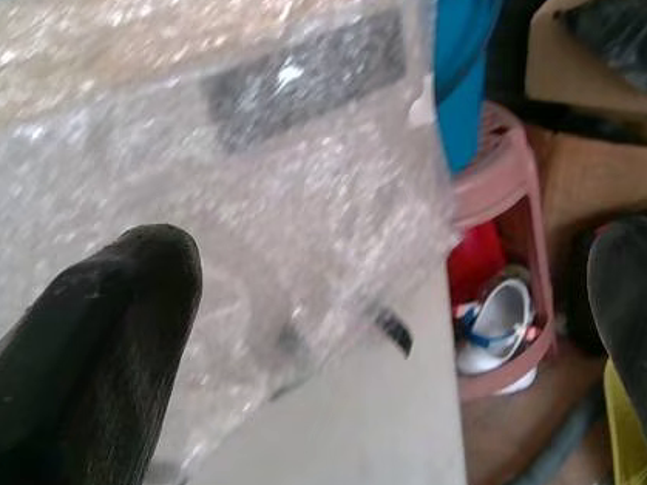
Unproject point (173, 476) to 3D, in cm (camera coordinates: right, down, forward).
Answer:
(-9.4, 14.9, 41.1)

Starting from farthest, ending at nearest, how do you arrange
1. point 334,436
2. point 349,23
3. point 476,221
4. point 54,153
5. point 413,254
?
point 476,221, point 334,436, point 413,254, point 349,23, point 54,153

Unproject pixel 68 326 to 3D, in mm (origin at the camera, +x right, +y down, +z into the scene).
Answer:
(-27, 9, 69)

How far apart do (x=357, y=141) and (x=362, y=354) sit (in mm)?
193

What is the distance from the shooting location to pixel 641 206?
931 millimetres

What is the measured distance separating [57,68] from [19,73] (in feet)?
0.058

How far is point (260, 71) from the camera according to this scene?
14.50 inches

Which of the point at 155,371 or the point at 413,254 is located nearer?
the point at 155,371

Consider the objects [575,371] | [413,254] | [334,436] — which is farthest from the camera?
[575,371]

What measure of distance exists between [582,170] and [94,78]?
0.784 meters

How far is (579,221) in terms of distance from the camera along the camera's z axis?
967 millimetres

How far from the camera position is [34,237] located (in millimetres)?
342

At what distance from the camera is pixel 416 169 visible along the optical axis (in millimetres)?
443

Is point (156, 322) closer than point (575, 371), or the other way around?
point (156, 322)

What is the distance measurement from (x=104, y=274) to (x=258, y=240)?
1.058 ft

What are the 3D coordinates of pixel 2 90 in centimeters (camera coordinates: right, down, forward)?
(-15.6, -7.5, 31.3)

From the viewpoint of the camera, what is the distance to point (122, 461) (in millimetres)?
77

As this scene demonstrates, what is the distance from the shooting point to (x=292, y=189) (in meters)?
0.402

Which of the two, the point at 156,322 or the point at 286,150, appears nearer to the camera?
the point at 156,322

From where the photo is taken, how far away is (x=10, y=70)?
0.312m

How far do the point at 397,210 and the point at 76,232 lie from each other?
0.210 metres

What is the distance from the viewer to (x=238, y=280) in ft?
1.318

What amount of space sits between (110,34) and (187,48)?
0.040 m
